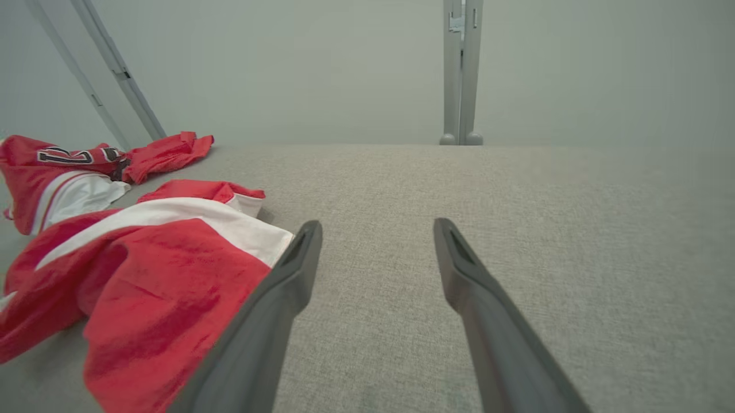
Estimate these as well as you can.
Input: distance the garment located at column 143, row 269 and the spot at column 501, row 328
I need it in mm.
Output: approx 209 millimeters
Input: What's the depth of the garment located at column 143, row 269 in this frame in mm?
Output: It's about 179 millimeters away.
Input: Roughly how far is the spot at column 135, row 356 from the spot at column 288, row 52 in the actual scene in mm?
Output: They're about 694 millimeters apart.
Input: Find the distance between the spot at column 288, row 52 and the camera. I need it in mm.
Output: Maybe 680 millimeters.
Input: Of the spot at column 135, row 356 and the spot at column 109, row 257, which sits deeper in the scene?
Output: The spot at column 109, row 257.
